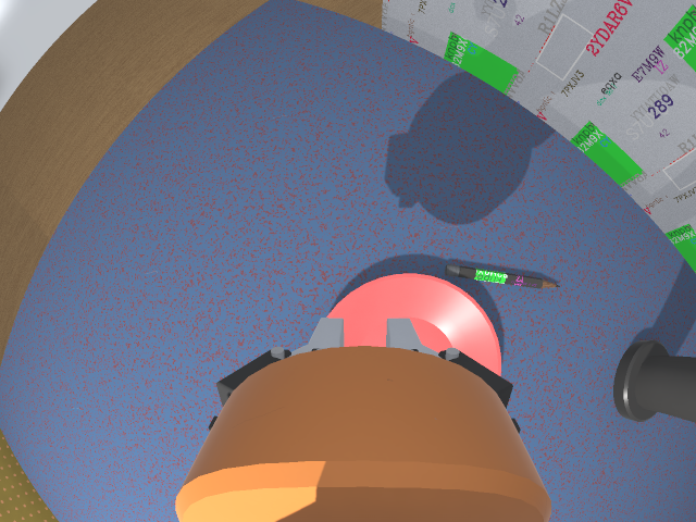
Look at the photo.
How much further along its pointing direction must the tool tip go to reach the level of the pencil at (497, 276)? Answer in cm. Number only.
12.5
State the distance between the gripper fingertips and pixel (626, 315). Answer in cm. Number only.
30.9
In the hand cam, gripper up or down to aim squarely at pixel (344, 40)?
up
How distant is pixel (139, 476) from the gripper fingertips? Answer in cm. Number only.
32.3
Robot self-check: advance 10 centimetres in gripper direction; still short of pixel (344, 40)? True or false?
True
